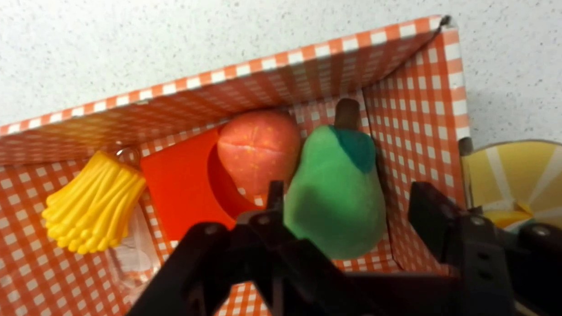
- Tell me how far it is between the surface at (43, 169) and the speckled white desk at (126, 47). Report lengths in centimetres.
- 10.6 centimetres
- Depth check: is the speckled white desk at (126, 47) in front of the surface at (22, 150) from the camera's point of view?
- No
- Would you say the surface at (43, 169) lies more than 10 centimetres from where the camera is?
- Yes
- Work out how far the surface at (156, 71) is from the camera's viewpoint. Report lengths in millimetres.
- 236 millimetres
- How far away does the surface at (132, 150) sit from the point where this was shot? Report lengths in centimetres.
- 25.2 centimetres
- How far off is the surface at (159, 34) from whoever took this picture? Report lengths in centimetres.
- 22.9 centimetres
